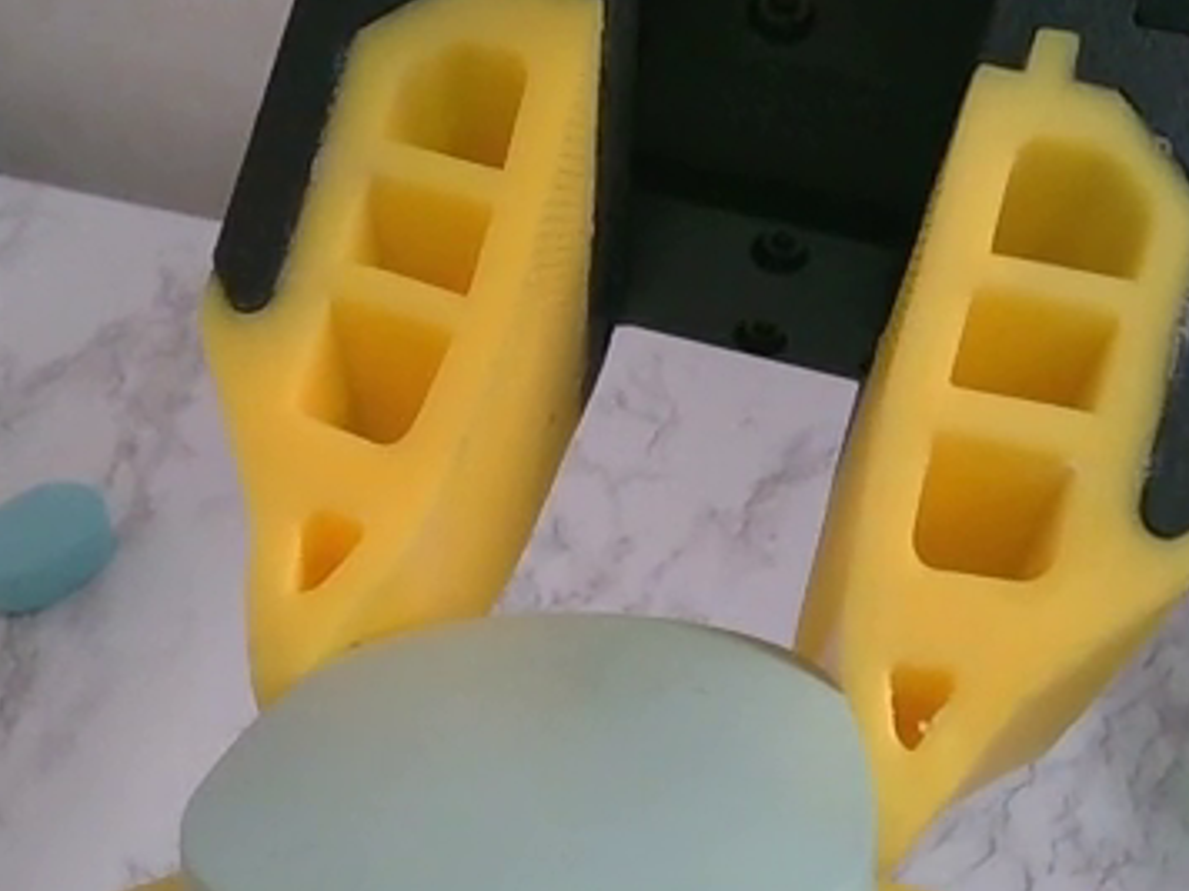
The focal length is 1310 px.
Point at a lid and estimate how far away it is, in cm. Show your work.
Pixel: (526, 872)
Endpoints: (185, 869), (870, 869)
Size in the image = 870 - 185 = 685 px
Real size ≈ 3.4 cm
Distance from the camera = focal length * real size / size in the image = 1310 * 3.4 / 685 = 6.5 cm
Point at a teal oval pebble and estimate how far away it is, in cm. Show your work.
Pixel: (38, 548)
Endpoints: (17, 499), (64, 595)
Size in the image = sqrt((64 - 17)^2 + (595 - 499)^2) = 107 px
Real size ≈ 4.4 cm
Distance from the camera = focal length * real size / size in the image = 1310 * 4.4 / 107 = 53.9 cm
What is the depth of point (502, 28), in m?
0.11
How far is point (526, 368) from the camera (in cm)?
11.2
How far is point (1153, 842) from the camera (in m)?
0.47
